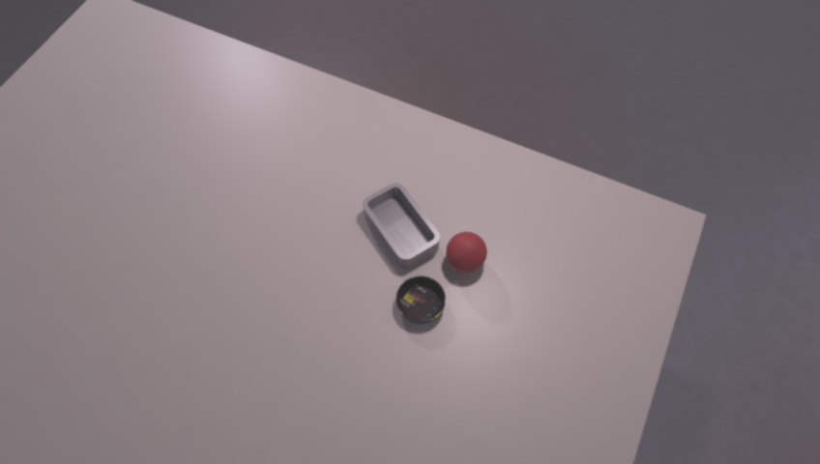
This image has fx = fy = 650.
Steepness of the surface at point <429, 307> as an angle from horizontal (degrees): 0
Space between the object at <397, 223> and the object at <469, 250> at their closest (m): 0.015
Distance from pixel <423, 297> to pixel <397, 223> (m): 0.139
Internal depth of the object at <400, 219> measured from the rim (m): 0.030
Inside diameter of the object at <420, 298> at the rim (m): 0.075
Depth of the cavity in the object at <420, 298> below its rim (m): 0.021
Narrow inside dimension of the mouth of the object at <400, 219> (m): 0.063
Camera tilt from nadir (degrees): 28
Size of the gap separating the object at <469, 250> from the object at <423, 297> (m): 0.035
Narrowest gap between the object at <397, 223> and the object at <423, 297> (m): 0.025
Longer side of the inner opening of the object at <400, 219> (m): 0.120
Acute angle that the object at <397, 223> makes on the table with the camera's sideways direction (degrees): 57
